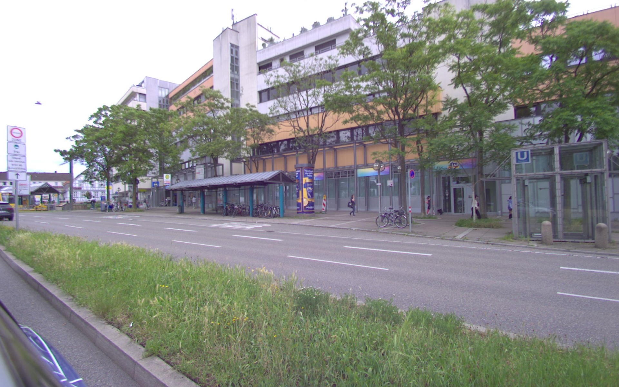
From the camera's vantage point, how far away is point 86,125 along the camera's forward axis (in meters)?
41.5

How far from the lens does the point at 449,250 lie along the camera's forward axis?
34.8 feet

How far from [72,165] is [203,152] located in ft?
89.4

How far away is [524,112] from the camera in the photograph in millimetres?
29683

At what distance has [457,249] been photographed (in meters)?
11.0

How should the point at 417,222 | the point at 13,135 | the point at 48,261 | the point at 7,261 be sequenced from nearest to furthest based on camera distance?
the point at 48,261, the point at 7,261, the point at 13,135, the point at 417,222

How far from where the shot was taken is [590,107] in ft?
41.9

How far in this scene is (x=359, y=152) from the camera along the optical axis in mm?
32221

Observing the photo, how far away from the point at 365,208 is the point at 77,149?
32552 millimetres

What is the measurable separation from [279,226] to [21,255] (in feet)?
47.5

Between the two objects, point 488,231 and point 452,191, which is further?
point 452,191

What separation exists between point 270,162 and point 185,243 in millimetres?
27812

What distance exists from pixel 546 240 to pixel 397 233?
581cm

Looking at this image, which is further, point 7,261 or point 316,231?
point 316,231

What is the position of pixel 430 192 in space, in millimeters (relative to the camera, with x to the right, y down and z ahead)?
(10081, -1, 25702)

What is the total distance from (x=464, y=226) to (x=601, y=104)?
25.3ft

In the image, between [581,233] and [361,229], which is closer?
[581,233]

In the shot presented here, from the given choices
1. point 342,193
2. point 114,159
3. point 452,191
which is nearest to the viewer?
point 452,191

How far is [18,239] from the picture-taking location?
28.8 feet

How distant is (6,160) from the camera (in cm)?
1178

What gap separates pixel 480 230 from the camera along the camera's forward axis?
16.0m

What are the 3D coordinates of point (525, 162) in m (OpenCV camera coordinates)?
(8.39, -1.10, 12.20)

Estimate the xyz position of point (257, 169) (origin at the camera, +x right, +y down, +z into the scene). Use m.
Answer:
(-4.84, -2.31, 32.97)
